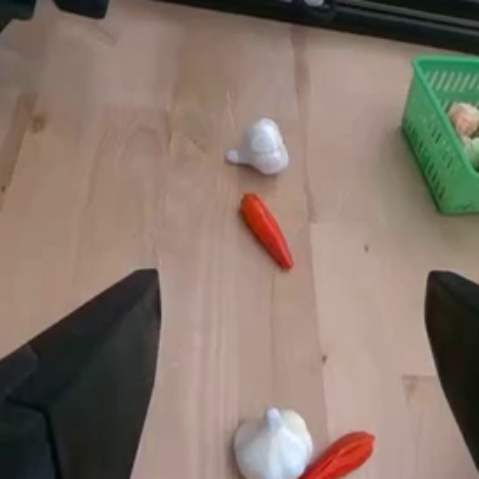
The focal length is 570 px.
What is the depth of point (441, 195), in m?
0.392
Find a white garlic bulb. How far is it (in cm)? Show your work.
Pixel: (264, 153)
Edge pixels: (244, 135), (283, 168)
Size in the image = √((283 - 244)² + (168 - 135)²) = 51 px
Actual size ≈ 3.3 cm
Depth = focal length × actual size / size in the image = 570 × 3.3 / 51 = 36.9 cm
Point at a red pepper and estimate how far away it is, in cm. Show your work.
Pixel: (260, 220)
Edge pixels: (244, 197), (290, 265)
Size in the image = √((290 - 244)² + (265 - 197)²) = 82 px
Actual size ≈ 5.1 cm
Depth = focal length × actual size / size in the image = 570 × 5.1 / 82 = 35.5 cm
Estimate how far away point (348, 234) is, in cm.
37.1
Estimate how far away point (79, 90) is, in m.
0.399
